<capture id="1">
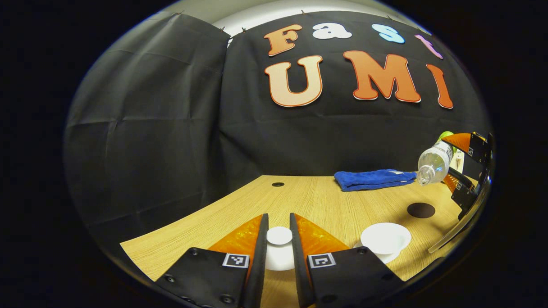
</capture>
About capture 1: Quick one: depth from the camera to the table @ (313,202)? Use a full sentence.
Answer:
From the lens, the table @ (313,202) is about 44.4 cm away.
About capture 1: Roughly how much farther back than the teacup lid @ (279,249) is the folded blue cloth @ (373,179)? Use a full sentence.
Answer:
The folded blue cloth @ (373,179) sits deeper in the scene than the teacup lid @ (279,249), by 38.7 cm.
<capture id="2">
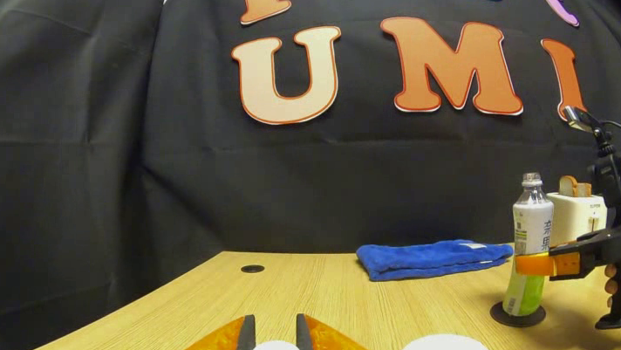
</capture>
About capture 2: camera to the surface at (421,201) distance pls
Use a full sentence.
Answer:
The distance from the camera to the surface at (421,201) is 69.0 cm.
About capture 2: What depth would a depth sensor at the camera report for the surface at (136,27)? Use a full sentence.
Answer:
The distance from the camera to the surface at (136,27) comes out to 72.2 cm.
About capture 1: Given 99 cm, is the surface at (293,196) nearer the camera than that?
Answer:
yes
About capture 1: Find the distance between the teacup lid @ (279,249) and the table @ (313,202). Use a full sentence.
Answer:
The vector from the teacup lid @ (279,249) to the table @ (313,202) has a length of 39.1 cm.
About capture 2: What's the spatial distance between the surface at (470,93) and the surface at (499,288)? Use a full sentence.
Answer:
The direct distance between the surface at (470,93) and the surface at (499,288) works out to 54.4 cm.
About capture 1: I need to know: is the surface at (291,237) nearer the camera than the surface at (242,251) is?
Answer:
no
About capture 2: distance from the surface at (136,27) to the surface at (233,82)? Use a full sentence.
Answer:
The actual distance between the surface at (136,27) and the surface at (233,82) is close to 46.9 cm.
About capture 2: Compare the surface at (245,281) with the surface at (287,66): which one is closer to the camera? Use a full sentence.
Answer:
Checking the surface at (245,281) against the surface at (287,66), the one with less depth is the surface at (245,281).
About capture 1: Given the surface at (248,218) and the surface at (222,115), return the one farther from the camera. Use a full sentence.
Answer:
Of the surface at (248,218) and the surface at (222,115), the one farther from the camera is the surface at (222,115).
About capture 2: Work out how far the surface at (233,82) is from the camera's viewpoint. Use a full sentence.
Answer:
The distance from the camera to the surface at (233,82) comes out to 80.9 cm.
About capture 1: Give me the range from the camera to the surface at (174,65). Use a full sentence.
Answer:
From where the picture was taken, the surface at (174,65) is about 47.8 cm away.
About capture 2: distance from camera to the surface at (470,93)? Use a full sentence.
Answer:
From where the picture was taken, the surface at (470,93) is about 63.8 cm away.
